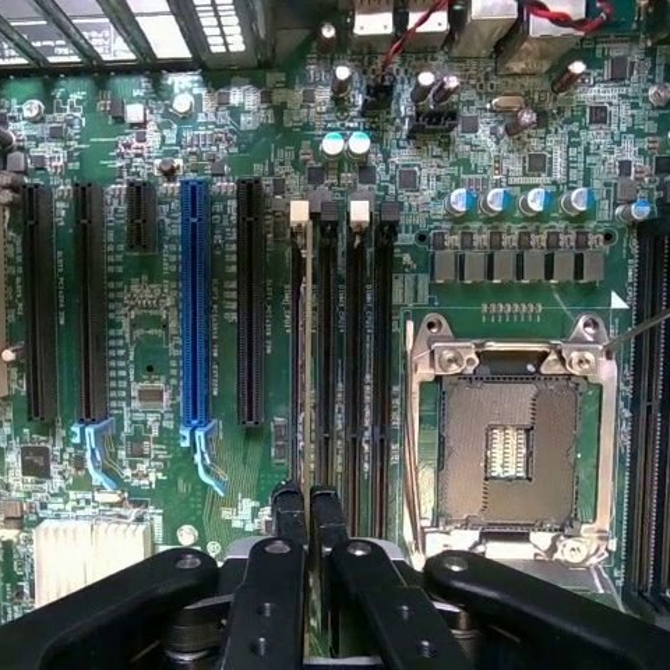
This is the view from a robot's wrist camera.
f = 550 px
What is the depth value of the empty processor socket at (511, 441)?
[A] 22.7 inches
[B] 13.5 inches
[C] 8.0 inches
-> [C] 8.0 inches
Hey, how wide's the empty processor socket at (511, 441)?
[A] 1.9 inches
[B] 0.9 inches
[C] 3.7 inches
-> [A] 1.9 inches
